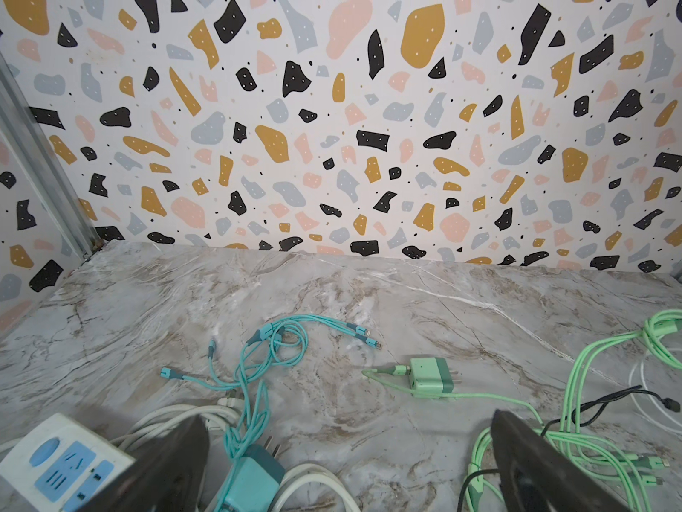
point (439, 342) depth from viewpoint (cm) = 40.6
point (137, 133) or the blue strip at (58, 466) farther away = point (137, 133)
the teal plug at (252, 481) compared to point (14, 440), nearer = teal plug at (252, 481)
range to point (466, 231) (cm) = 55.2
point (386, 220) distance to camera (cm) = 54.8
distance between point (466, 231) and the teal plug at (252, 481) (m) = 0.501
